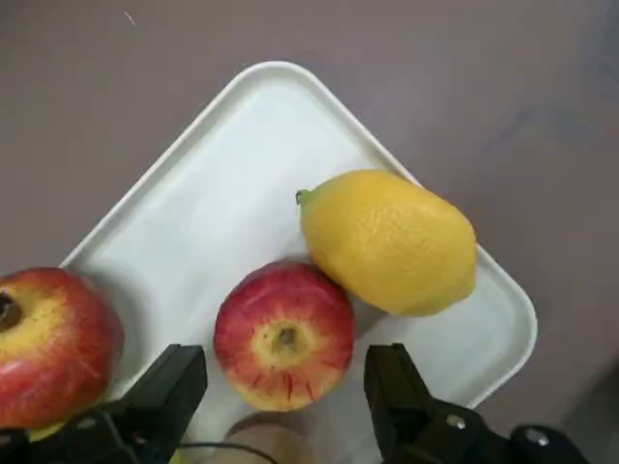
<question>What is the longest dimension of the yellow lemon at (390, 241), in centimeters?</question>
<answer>The maximum extent of the yellow lemon at (390, 241) is roughly 9.9 centimetres.</answer>
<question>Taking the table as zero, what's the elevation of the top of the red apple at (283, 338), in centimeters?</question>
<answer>The top of the red apple at (283, 338) is 5.9 centimetres above the table.</answer>
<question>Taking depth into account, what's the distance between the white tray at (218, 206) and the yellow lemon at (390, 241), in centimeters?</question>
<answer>As the crow flies, the white tray at (218, 206) to the yellow lemon at (390, 241) is 11.1 centimetres.</answer>
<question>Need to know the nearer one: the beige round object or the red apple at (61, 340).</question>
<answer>Between the beige round object and the red apple at (61, 340), the lens is nearest to the red apple.</answer>
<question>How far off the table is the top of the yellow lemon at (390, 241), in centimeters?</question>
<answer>The top of the yellow lemon at (390, 241) is 6.2 centimetres above the table.</answer>
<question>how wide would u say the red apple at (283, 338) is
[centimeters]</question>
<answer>Measured across, the red apple at (283, 338) comes to 6.4 centimetres.</answer>
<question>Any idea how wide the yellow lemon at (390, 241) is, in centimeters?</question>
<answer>A grasp on the yellow lemon at (390, 241) requires a jaw opening of about 5.4 centimetres.</answer>
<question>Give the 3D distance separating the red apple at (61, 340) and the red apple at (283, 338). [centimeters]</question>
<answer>Going straight from the red apple at (61, 340) to the red apple at (283, 338) covers 9.9 centimetres.</answer>
